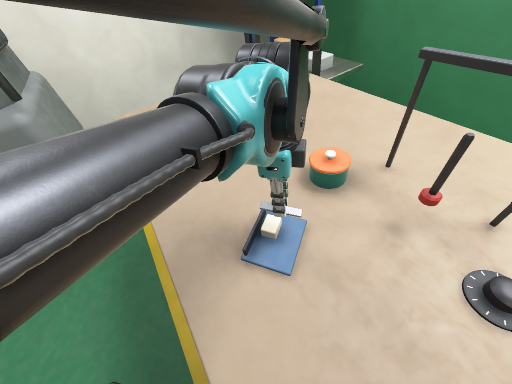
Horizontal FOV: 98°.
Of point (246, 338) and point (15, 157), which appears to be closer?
point (15, 157)

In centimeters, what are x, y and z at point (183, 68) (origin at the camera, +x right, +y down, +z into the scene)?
(-96.4, -164.1, 299.1)

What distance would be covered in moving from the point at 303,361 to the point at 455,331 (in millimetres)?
263

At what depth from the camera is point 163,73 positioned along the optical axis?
2.900 meters

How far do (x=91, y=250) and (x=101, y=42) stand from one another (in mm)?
3274

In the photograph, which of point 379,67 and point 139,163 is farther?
point 379,67

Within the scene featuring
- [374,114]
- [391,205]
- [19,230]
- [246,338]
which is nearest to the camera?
[19,230]

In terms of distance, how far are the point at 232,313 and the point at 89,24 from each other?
3161mm

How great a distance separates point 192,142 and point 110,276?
1.750 metres

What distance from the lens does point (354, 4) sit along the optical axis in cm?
221.4

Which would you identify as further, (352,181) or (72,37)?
(72,37)

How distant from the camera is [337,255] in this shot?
1.642 ft

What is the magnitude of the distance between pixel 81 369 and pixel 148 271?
53.9 cm

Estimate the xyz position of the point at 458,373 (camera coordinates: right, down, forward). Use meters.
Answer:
(0.312, 0.280, 0.347)

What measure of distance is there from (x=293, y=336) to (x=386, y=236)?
0.988 ft

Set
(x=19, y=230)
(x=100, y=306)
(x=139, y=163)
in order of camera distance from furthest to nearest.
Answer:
(x=100, y=306), (x=139, y=163), (x=19, y=230)

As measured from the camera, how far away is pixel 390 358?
1.213 feet

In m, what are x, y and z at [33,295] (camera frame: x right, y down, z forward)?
(-0.068, 0.032, 0.069)

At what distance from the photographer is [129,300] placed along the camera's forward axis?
1.364 meters

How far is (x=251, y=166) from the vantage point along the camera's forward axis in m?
0.747

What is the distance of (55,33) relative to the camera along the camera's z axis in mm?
2213

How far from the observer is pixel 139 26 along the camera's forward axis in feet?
8.252

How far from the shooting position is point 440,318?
39.7cm
